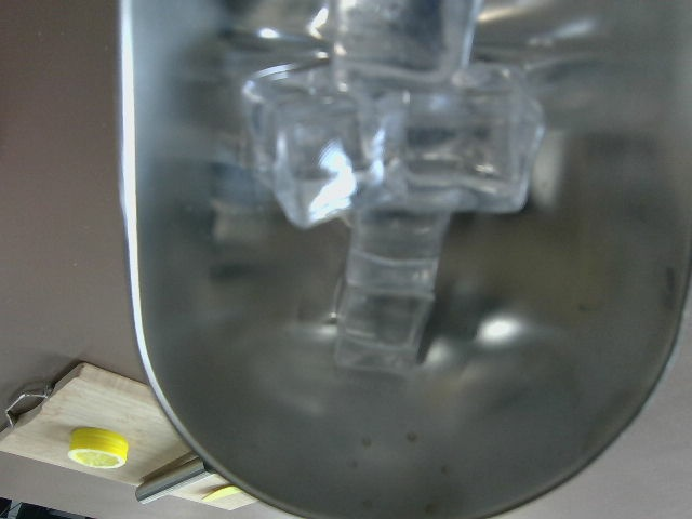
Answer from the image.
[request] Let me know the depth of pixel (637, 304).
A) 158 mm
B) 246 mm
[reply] B
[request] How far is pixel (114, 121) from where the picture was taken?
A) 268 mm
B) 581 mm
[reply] A
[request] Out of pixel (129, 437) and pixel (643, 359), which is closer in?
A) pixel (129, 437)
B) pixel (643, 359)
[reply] B
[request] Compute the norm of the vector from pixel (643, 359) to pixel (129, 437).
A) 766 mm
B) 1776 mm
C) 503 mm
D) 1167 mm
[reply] C
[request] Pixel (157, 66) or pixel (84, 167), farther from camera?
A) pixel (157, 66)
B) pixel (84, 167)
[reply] B
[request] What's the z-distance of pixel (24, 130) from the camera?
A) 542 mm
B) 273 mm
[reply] B
